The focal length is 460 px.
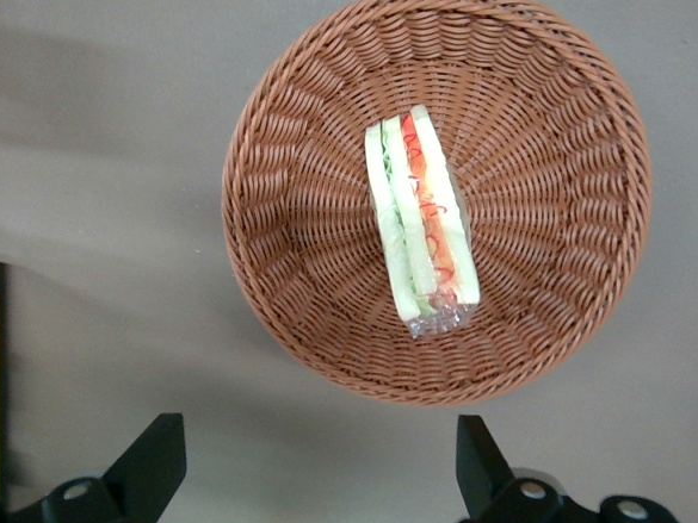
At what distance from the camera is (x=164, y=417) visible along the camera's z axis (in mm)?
142

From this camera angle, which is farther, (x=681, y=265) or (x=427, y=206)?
(x=681, y=265)

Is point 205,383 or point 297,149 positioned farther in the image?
point 205,383

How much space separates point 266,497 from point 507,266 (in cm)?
33.2

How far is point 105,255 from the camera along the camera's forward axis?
1.343ft

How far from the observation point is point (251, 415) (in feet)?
1.446

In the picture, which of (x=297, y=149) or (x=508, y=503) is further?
(x=297, y=149)

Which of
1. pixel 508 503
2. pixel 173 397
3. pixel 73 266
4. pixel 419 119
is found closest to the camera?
pixel 508 503

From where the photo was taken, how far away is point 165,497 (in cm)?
13.1

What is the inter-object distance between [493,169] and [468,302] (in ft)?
0.422

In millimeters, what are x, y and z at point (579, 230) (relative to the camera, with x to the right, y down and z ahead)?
(174, -23, 345)

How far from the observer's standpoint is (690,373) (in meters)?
0.393

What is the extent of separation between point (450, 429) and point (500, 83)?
301 mm

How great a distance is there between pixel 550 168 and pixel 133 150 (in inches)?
13.00

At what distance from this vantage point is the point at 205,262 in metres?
0.403

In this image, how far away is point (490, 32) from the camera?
0.979 ft

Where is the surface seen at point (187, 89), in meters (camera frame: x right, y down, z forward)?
(-0.126, -0.134, 0.366)

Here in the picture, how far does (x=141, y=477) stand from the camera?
0.117 m

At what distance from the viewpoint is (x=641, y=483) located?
1.394ft

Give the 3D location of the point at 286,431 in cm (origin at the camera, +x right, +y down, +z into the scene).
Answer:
(-6.0, 16.4, 44.2)

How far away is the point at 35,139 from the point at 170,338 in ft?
0.654

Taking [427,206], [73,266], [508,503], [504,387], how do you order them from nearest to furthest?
[508,503] < [427,206] < [504,387] < [73,266]

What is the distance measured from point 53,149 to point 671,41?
0.483m
